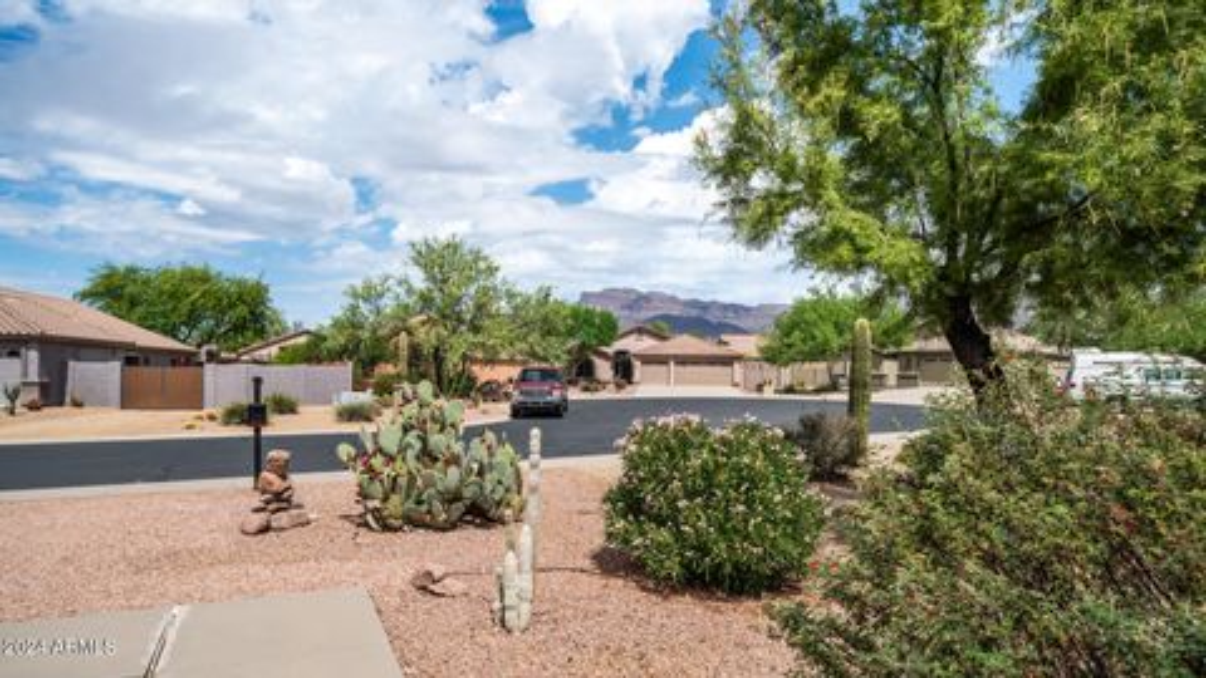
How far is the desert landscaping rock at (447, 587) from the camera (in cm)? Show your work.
Edges: (425, 588), (469, 588)
True size ≈ 36.9 cm
Size in the image = 469 − 425 = 44 px
Focal length ≈ 830 px
Distance = focal length × true size ÷ size in the image = 830 × 36.9 ÷ 44 = 696.1 cm
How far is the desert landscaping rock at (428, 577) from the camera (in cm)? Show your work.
Edges: (411, 583), (445, 568)
True size ≈ 32.2 cm
Size in the image = √((445 − 411)² + (583 − 568)²) = 37 px
Distance = focal length × true size ÷ size in the image = 830 × 32.2 ÷ 37 = 722.3 cm
